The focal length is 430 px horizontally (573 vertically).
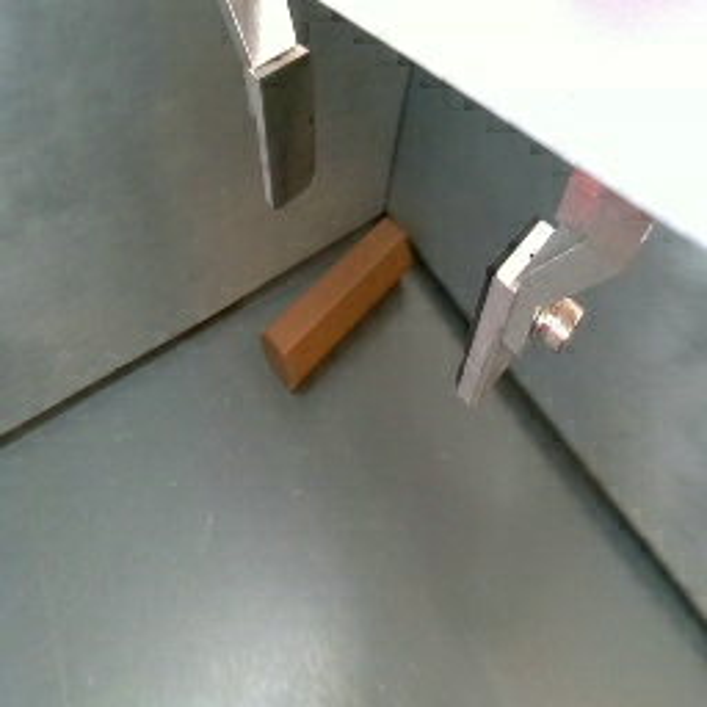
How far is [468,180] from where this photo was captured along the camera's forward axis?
27.2 cm

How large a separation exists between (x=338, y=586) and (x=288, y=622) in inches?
1.02

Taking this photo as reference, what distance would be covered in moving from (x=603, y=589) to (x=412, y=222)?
194mm

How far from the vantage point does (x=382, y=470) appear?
23.3 cm

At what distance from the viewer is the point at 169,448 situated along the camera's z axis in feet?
0.778

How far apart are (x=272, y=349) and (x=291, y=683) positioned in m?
0.123

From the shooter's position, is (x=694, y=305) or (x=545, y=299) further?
(x=694, y=305)

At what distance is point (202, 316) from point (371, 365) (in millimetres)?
106

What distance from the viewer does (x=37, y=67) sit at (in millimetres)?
219

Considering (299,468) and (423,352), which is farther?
(423,352)

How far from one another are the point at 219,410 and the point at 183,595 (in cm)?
7.6

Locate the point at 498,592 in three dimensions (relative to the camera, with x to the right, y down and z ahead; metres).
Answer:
(0.074, 0.085, 0.206)

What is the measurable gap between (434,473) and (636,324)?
0.379 feet

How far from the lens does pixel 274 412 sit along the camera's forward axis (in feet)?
0.813

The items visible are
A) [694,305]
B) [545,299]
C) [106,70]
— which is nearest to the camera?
[545,299]

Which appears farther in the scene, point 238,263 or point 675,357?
point 238,263

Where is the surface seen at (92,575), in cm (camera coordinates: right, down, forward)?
(-12.2, 8.0, 20.7)

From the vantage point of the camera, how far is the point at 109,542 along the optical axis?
214 mm

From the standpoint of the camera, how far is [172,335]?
260 mm

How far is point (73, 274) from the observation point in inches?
9.26

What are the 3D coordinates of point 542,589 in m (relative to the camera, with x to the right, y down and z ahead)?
(0.095, 0.084, 0.207)

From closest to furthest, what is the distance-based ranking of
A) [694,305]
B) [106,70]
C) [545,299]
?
1. [545,299]
2. [694,305]
3. [106,70]

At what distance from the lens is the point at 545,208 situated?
244mm
